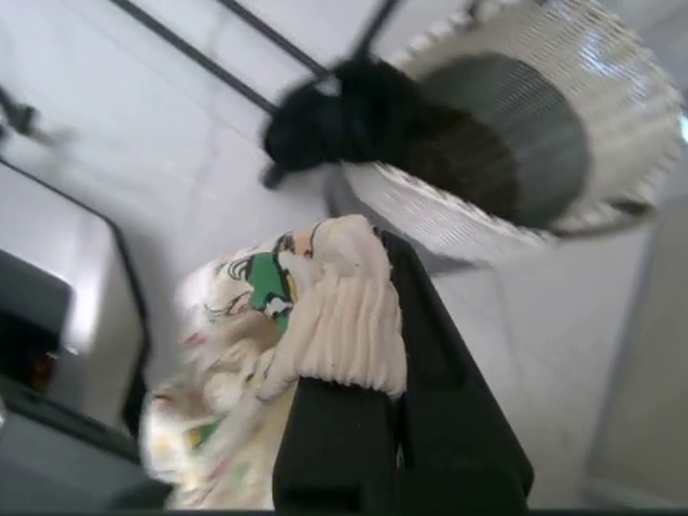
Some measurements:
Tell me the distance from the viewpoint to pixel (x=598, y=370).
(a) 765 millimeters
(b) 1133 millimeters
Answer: b
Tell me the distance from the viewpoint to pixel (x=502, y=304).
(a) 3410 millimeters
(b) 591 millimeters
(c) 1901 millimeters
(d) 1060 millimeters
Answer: d
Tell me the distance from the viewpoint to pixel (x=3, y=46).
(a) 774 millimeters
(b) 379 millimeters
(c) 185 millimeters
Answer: a
